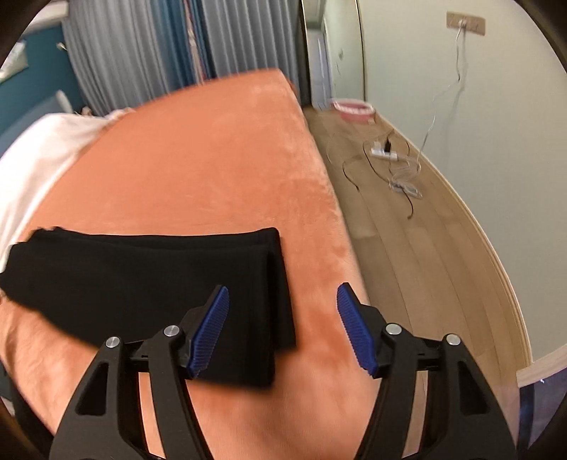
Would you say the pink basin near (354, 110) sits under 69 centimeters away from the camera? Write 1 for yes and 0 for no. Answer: 0
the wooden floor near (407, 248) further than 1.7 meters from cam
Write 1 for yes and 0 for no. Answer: 0
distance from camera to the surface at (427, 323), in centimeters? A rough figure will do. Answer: Roughly 56 centimeters.
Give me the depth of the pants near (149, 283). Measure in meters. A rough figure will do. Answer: Roughly 0.18 meters.
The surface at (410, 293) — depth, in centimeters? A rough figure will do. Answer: Roughly 65 centimeters.
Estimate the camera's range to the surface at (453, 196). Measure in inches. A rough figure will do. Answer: Roughly 36 inches.
